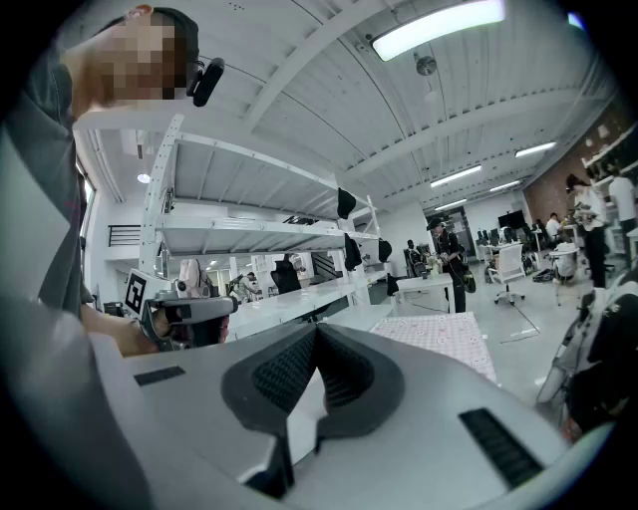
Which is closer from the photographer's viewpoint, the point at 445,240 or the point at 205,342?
the point at 205,342

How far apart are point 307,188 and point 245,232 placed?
704 mm

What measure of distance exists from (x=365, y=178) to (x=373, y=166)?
2.234 ft

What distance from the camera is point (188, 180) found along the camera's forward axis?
2.309ft

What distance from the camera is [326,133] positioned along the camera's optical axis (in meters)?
1.680

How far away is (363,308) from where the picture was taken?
1751 mm

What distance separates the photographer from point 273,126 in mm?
1404

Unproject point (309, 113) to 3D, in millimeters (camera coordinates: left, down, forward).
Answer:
(123, -1555, 1323)

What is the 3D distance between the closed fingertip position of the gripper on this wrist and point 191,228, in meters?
0.582

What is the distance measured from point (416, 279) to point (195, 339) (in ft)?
7.871

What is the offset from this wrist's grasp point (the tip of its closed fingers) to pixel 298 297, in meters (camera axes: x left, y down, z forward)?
(0.136, 0.239, 0.841)

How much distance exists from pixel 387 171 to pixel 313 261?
288.3 centimetres

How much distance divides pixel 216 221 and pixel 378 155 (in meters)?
2.597

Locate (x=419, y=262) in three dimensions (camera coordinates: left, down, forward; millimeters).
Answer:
(-2710, 280, 3712)

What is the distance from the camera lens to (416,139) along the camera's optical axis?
1706 millimetres

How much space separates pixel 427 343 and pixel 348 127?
2341mm

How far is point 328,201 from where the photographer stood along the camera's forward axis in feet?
4.895

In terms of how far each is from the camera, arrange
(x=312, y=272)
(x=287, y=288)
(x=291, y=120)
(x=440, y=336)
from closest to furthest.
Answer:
(x=440, y=336) < (x=291, y=120) < (x=287, y=288) < (x=312, y=272)

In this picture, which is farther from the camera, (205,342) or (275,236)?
(275,236)

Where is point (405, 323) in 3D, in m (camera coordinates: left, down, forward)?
(-0.625, 0.525, 0.969)

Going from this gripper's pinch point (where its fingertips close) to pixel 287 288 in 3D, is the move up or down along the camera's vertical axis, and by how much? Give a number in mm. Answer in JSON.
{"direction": "down", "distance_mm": 451}

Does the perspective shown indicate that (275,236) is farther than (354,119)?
No

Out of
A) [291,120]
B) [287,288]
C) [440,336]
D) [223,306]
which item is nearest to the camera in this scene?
[223,306]

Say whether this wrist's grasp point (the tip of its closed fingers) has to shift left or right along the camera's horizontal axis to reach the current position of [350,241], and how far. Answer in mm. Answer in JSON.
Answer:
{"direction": "right", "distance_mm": 228}

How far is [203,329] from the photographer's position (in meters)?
0.200

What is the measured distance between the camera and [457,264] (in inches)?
65.47

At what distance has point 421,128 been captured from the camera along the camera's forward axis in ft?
5.238
